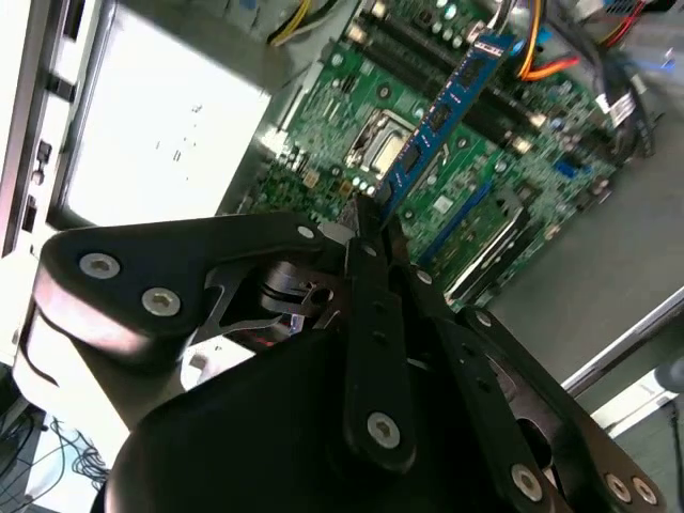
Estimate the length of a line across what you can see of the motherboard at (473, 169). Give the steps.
Physical size: about 24.3 cm
Edges: (314, 83), (567, 220)
Size in the image = sqrt((567 - 314)^2 + (220 - 83)^2) = 288 px
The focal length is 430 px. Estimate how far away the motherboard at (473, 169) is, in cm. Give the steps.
Distance = focal length * physical size / size in the image = 430 * 24.3 / 288 = 36.3 cm
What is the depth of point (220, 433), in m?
0.061
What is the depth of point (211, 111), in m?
0.203
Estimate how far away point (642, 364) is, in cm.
46.3
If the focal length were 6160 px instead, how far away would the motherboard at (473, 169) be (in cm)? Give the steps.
Distance = focal length * physical size / size in the image = 6160 * 24.3 / 288 = 519.8 cm
